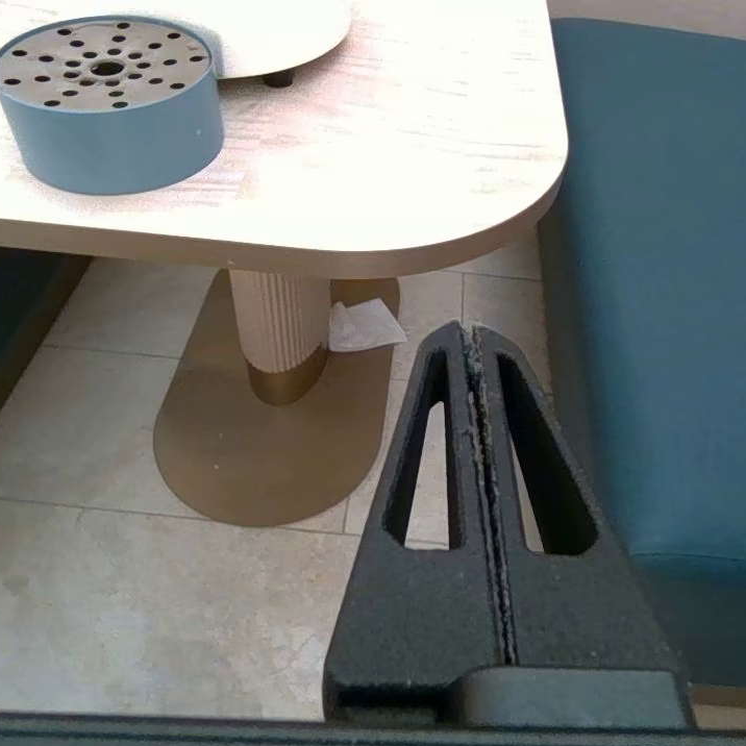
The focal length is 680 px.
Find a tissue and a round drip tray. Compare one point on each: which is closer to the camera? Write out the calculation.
Tissue: pixel (365, 326), depth ≈ 126.8 cm
Round drip tray: pixel (107, 98), depth ≈ 35.7 cm
Comparison: 35.7 < 126.8
Closer to the camera: round drip tray
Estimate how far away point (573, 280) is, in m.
0.89
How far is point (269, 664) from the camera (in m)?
0.90
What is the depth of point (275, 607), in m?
0.94
